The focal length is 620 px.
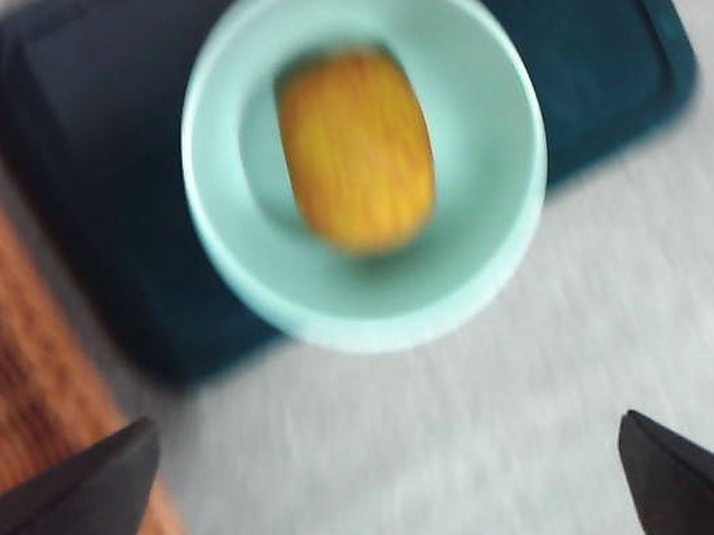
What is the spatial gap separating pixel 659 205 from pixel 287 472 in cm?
20.5

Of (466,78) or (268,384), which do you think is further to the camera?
(268,384)

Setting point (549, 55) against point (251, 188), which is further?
point (549, 55)

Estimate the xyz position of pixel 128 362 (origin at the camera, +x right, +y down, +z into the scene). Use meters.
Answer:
(-0.096, 0.040, 0.268)

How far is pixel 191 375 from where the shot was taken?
10.64 inches

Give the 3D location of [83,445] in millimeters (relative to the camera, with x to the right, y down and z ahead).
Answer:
(-90, 59, 210)

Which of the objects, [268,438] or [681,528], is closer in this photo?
[681,528]

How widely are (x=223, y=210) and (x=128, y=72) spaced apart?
83 millimetres

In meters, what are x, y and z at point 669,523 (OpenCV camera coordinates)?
(0.051, 0.042, 0.099)

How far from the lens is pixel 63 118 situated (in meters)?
0.260

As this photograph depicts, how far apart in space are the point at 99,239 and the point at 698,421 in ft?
0.907

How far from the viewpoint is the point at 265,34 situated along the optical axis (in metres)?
0.223

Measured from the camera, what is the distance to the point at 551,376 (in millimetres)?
278

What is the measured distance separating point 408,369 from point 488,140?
10.6 centimetres

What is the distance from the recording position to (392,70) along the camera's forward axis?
23.5 centimetres

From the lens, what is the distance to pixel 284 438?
0.277 metres

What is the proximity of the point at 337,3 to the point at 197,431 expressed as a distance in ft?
0.602

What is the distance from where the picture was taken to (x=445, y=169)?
256 mm

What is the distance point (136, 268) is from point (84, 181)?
0.040 m

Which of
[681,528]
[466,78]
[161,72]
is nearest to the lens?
[681,528]

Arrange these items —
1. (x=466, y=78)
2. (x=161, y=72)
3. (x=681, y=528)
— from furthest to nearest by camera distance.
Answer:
(x=161, y=72), (x=466, y=78), (x=681, y=528)

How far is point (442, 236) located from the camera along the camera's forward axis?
244mm

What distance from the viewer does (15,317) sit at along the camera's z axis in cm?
20.8
